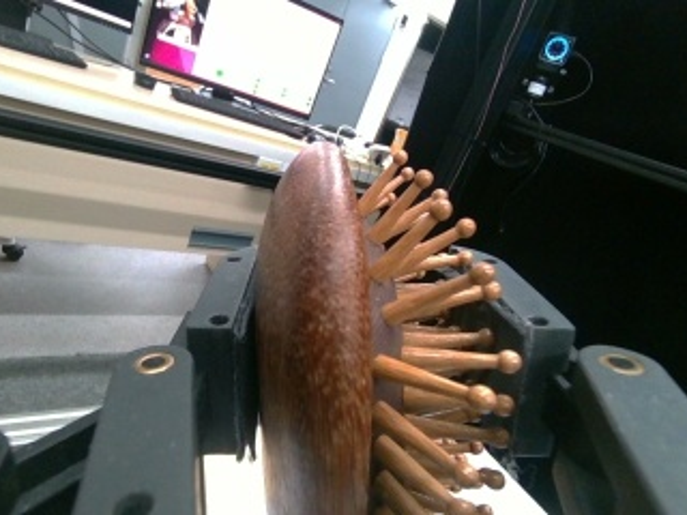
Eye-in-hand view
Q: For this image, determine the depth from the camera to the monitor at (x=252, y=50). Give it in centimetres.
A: 151.1 centimetres.
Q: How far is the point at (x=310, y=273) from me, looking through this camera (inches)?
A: 2.8 inches.
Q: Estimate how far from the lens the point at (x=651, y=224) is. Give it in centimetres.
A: 113.0 centimetres.
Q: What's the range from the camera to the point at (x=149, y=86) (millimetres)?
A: 1312 millimetres.
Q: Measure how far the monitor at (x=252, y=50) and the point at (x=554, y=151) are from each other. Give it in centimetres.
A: 98.2 centimetres.
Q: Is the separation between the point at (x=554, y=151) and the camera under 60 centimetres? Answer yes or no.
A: No.
